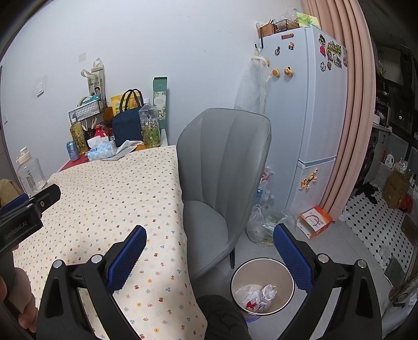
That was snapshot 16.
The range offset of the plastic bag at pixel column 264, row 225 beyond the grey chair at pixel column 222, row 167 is 29.3 cm.
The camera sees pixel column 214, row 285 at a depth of 82.1 cm.
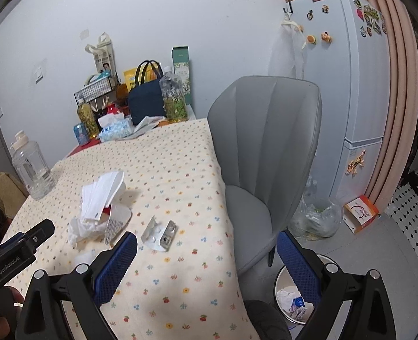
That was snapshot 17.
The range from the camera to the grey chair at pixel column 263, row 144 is 61.3 cm.
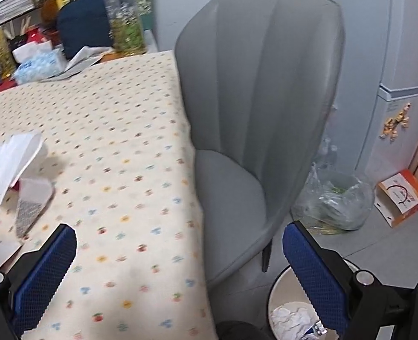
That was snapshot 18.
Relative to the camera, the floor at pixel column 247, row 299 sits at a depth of 86.0 cm.
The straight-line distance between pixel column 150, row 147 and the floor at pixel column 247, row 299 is 76.2 cm.
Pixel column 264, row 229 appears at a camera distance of 57.3 cm.
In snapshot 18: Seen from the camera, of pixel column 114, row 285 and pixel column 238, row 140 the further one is pixel column 238, row 140.
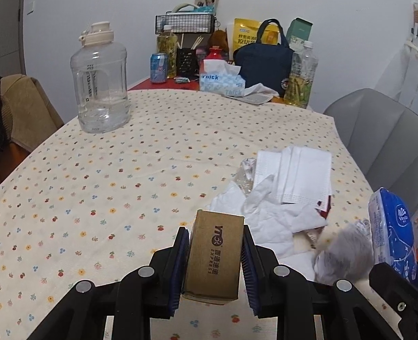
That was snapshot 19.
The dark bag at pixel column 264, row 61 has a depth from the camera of 64.3 cm.
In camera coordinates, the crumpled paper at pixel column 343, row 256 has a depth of 16.4 cm.
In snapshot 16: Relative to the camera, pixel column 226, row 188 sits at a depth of 68.0 cm.
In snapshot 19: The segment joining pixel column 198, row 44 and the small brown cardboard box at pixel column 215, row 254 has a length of 93.9 cm.
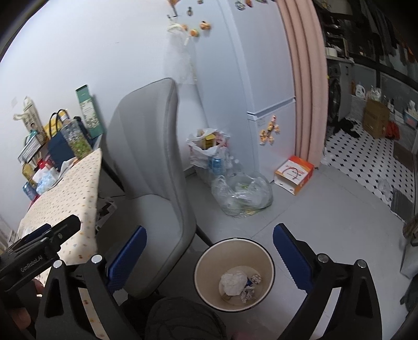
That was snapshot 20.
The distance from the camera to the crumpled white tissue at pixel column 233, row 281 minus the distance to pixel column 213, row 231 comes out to -43.3 cm.
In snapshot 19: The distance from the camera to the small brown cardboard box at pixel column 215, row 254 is 9.6 cm.
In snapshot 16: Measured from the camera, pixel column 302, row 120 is 78.0 cm away.
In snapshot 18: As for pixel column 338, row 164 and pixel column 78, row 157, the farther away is pixel column 338, row 164.
